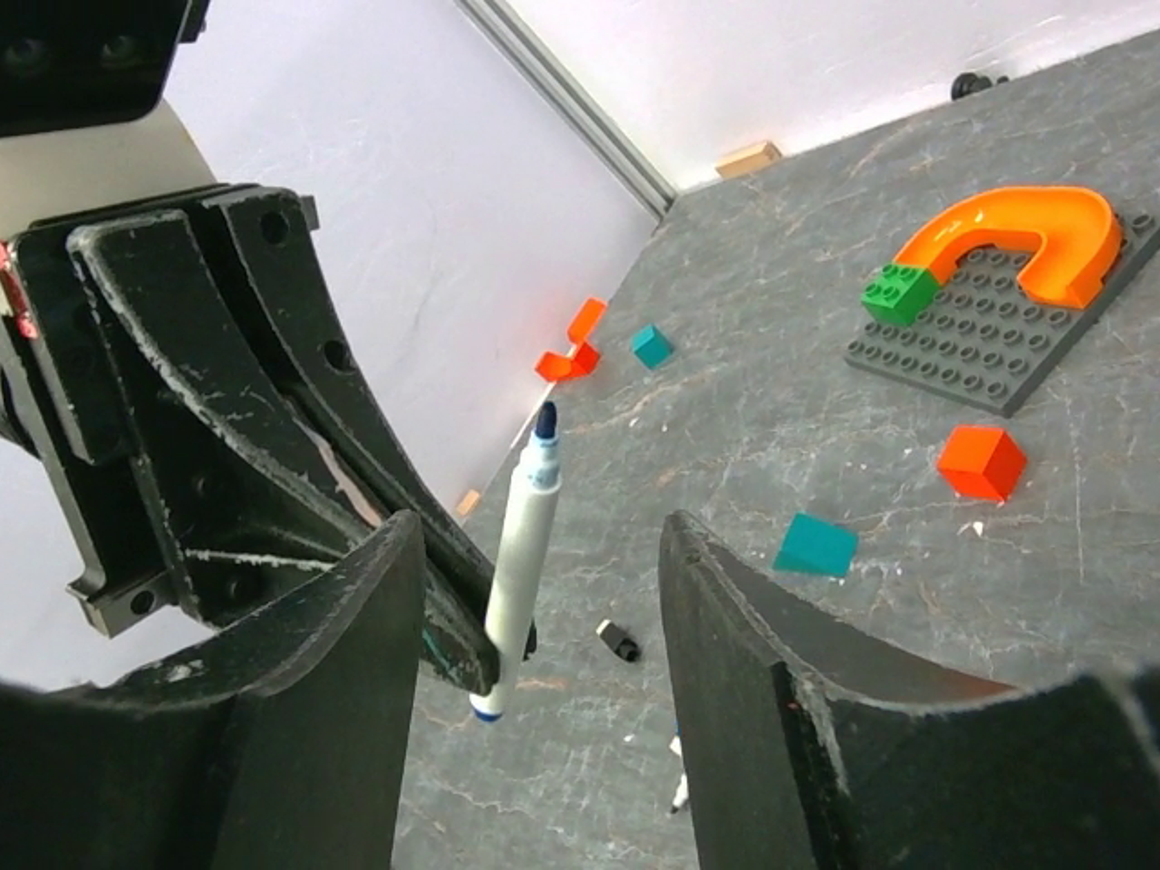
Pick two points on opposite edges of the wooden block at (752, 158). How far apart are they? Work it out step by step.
True span ≈ 6.7 cm
Edges: (719, 172), (776, 149)
Apparent span = √((776 − 719)² + (172 − 149)²) = 61 px
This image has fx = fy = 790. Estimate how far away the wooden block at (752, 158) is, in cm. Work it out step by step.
Distance = focal length × true span ÷ apparent span = 790 × 6.7 ÷ 61 = 86.8 cm
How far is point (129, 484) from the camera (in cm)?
18.4
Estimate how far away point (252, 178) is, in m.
0.759
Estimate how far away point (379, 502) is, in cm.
17.0
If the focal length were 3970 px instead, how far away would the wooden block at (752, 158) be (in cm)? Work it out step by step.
Distance = focal length × true span ÷ apparent span = 3970 × 6.7 ÷ 61 = 436.0 cm
